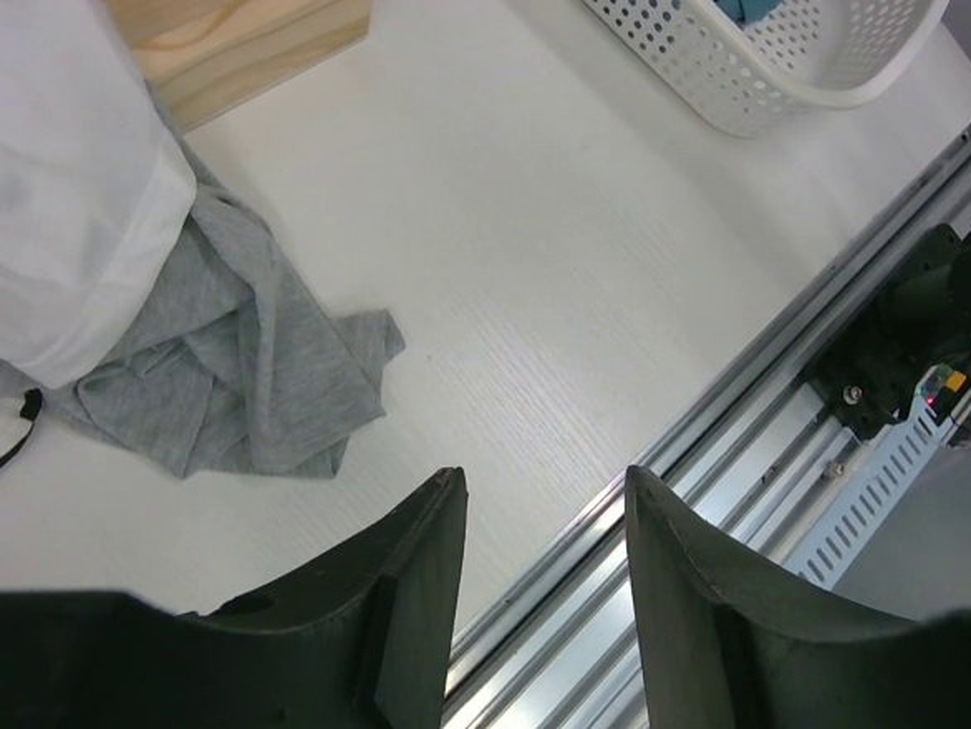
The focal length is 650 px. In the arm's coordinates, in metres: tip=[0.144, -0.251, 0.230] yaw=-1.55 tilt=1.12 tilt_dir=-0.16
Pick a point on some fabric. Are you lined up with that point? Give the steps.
Fabric: pixel (96, 183)
Going straight down, the gripper lands at: (410, 515)
Offset right in the picture ≈ -0.140 m
Offset up in the picture ≈ 0.123 m
Picture right, in the arm's axes = (cos(yaw), sin(yaw)) = (cos(-1.55), sin(-1.55)) = (0.021, -1.000)
Picture up, in the arm's axes = (-sin(yaw), cos(yaw)) = (1.000, 0.021)
Move = offset right × picture right + offset up × picture up = -0.140 × (0.021, -1.000) + 0.123 × (1.000, 0.021) = (0.120, 0.143) m
New position = tip + move = (0.144, -0.251) + (0.120, 0.143) = (0.264, -0.108) m
Distance to move = √(0.120² + 0.143²) = 0.187 m
Lined up (within 0.02 m)? 0.187 ≥ 0.02, so no
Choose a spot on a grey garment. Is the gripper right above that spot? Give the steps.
Grey garment: pixel (234, 376)
Going straight down, the gripper lands at: (410, 515)
Offset right in the picture ≈ -0.092 m
Offset up in the picture ≈ 0.064 m
Picture right, in the arm's axes = (cos(yaw), sin(yaw)) = (cos(-1.55), sin(-1.55)) = (0.021, -1.000)
Picture up, in the arm's axes = (-sin(yaw), cos(yaw)) = (1.000, 0.021)
Move = offset right × picture right + offset up × picture up = -0.092 × (0.021, -1.000) + 0.064 × (1.000, 0.021) = (0.062, 0.093) m
New position = tip + move = (0.144, -0.251) + (0.062, 0.093) = (0.206, -0.158) m
Distance to move = √(0.062² + 0.093²) = 0.112 m
Lined up (within 0.02 m)? 0.112 ≥ 0.02, so no
